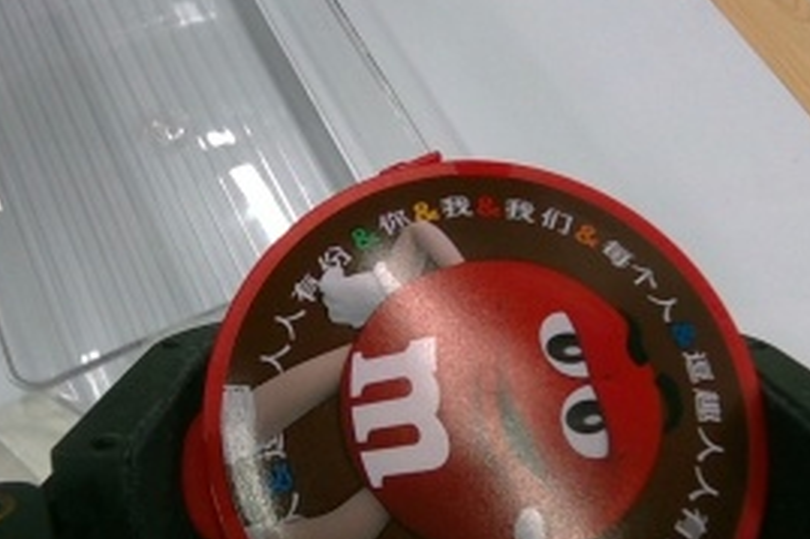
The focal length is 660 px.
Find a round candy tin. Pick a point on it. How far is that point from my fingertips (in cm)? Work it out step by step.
Where the fingertips would meet: at (451, 359), depth ≈ 11.2 cm
Round candy tin: at (483, 420), depth ≈ 8.0 cm
Ahead = object depth − fingertip depth = 8.0 − 11.2 = -3.2 cm
Right of the fingertips ≈ 0.1 cm
Down from the fingertips ≈ 0.5 cm
Total distance = √(ahead² + right² + down²) = √((-3.2)² + 0.1² + 0.5²) = 3.2 cm
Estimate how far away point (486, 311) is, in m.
0.08
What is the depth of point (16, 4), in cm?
33.3
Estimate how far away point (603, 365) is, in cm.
8.2
